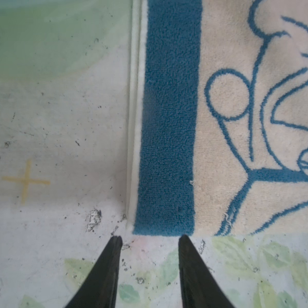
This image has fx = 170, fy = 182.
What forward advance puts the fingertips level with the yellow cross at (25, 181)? Roughly 1.9 in
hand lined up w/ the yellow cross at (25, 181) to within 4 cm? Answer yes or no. No
